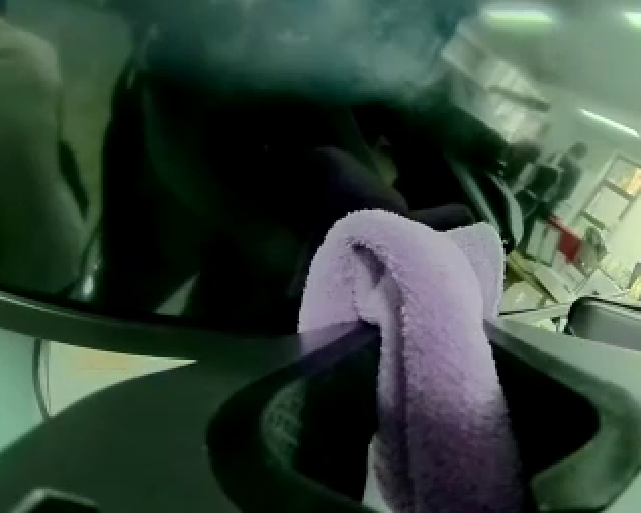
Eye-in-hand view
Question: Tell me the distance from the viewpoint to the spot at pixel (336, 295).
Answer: Estimated at 104 mm.

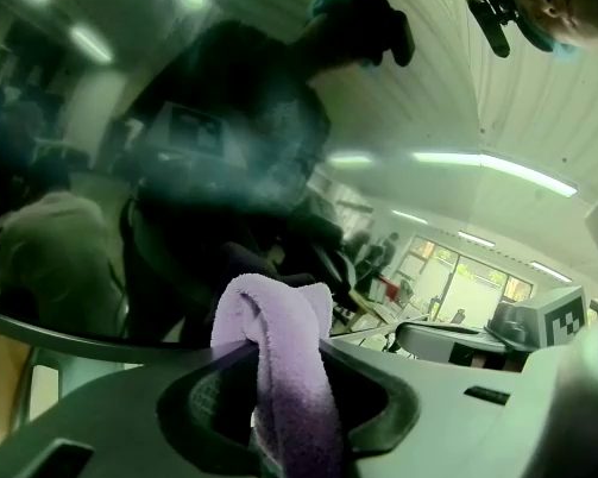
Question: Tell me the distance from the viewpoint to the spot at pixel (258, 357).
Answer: Estimated at 72 mm.

